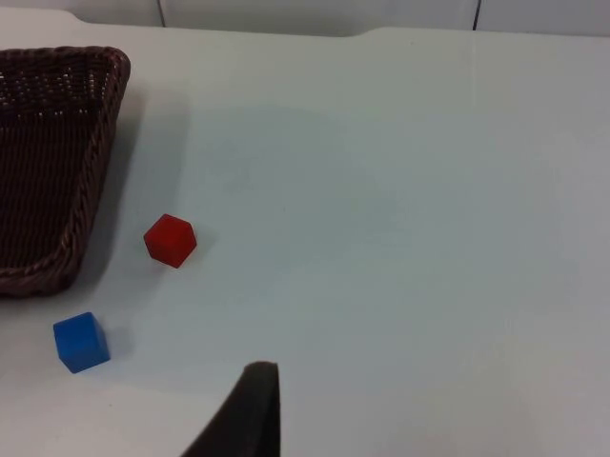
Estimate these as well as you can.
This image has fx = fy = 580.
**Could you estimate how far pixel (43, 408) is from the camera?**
About 41.6 cm

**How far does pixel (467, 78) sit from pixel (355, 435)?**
About 43.6 cm

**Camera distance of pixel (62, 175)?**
About 55.6 cm

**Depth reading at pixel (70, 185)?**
About 54.7 cm

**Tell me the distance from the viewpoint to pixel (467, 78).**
About 65.6 cm

